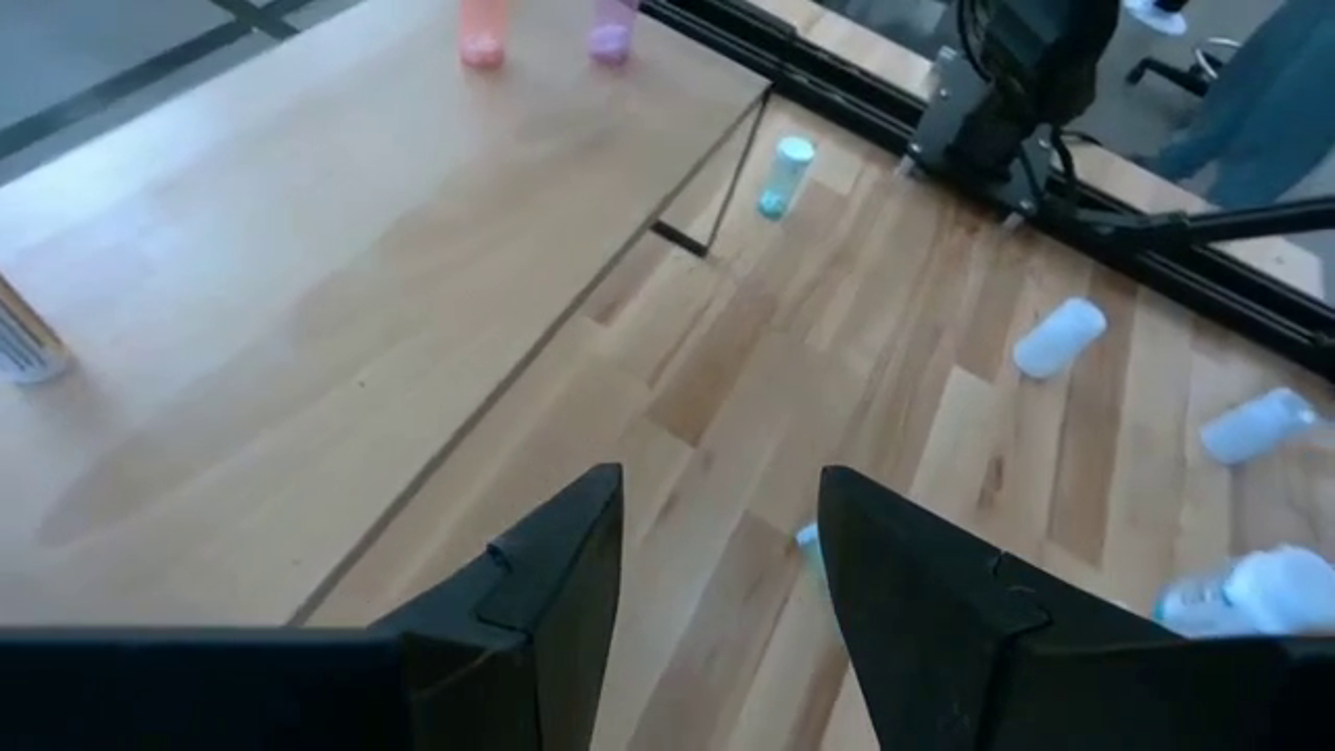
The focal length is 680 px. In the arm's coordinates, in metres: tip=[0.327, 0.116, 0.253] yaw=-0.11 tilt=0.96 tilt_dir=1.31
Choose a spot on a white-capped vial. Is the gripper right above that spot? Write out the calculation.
White-capped vial: pixel (795, 153)
Spot straight below the gripper: (584, 724)
Error right in the picture ~ 0.123 m
Error up in the picture ~ 0.375 m
Picture right, in the arm's axes = (cos(yaw), sin(yaw)) = (cos(-0.11), sin(-0.11)) = (0.994, -0.110)
Picture up, in the arm's axes = (-sin(yaw), cos(yaw)) = (0.110, 0.994)
Move = error right * picture right + error up * picture up = 0.123 * (0.994, -0.110) + 0.375 * (0.110, 0.994) = (0.164, 0.359) m
Target = tip + move = (0.327, 0.116) + (0.164, 0.359) = (0.491, 0.475) m
Distance to move = sqrt(0.164**2 + 0.359**2) = 0.395 m
Lined up (within 0.02 m)? 0.395 >= 0.02, so no
